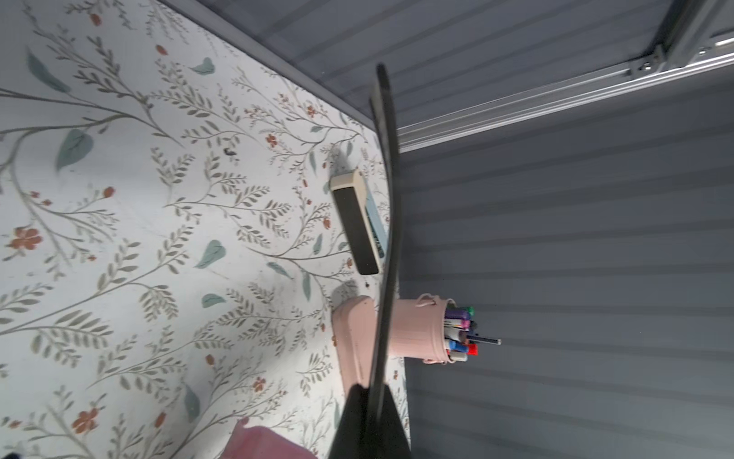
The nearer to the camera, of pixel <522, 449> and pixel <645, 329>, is pixel <645, 329>.
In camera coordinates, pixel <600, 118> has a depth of 50 cm.
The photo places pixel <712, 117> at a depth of 44 cm.
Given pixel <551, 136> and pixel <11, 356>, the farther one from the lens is pixel <551, 136>.
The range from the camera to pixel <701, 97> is 44 cm.
